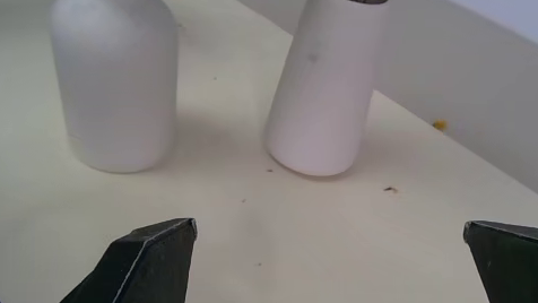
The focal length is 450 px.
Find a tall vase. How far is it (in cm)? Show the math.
Position in the image: (114, 41)
Endpoints: (55, 62), (176, 62)
Span in pixels = 176 − 55 = 121 px
Actual span ≈ 7.5 cm
Depth = focal length × actual span / span in pixels = 450 × 7.5 / 121 = 27.9 cm
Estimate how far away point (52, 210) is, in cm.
29.9
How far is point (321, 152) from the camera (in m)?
0.347
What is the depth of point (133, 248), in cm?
7.5
